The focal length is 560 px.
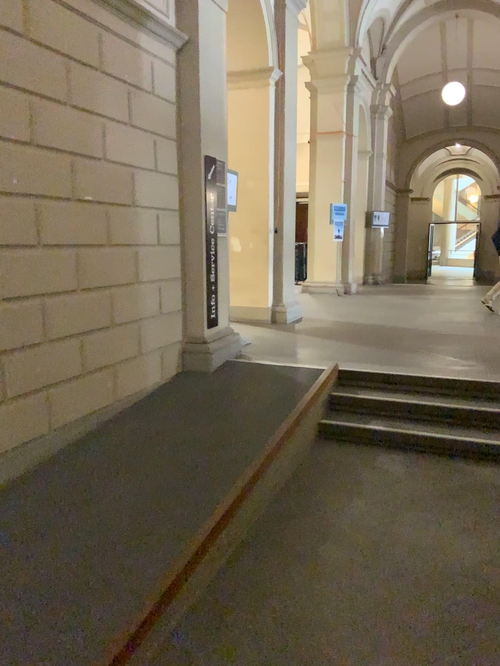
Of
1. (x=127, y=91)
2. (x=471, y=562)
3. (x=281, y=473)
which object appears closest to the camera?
(x=471, y=562)

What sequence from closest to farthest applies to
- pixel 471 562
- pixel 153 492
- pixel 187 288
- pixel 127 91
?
pixel 471 562
pixel 153 492
pixel 127 91
pixel 187 288

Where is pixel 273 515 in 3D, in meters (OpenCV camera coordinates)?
(0.12, 1.02, 3.08)

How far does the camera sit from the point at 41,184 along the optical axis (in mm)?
3162

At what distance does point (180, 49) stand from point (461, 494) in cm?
400

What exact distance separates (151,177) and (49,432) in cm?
207

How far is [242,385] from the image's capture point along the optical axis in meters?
4.50

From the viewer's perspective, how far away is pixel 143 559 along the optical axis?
7.86 ft

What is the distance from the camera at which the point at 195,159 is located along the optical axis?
193 inches

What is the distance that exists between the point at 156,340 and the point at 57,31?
224 centimetres

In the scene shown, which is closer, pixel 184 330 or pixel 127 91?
pixel 127 91

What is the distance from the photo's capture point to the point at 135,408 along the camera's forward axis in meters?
4.06

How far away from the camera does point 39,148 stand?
3.13 meters

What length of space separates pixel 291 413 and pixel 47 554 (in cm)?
178

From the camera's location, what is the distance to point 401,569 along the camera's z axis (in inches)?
101

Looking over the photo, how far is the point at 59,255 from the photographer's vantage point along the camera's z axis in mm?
3346

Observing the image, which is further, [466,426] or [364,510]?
[466,426]

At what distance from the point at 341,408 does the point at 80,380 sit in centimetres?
210

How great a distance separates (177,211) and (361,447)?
8.02ft

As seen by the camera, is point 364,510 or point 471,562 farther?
point 364,510

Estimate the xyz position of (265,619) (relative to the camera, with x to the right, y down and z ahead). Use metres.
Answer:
(0.06, 1.16, 2.24)

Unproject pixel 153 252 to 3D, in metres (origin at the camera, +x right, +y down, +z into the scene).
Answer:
(-0.77, -0.62, 4.38)

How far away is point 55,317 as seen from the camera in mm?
3330
